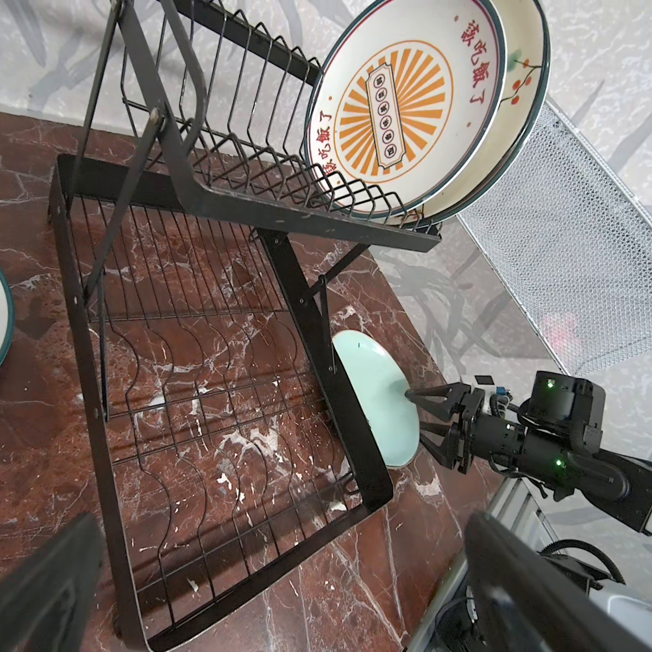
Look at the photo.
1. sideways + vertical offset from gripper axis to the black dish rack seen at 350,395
84 mm right / 189 mm down
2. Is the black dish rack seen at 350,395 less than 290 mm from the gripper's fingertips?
no
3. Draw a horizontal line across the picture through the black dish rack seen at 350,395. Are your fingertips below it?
yes
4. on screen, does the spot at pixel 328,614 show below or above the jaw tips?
below
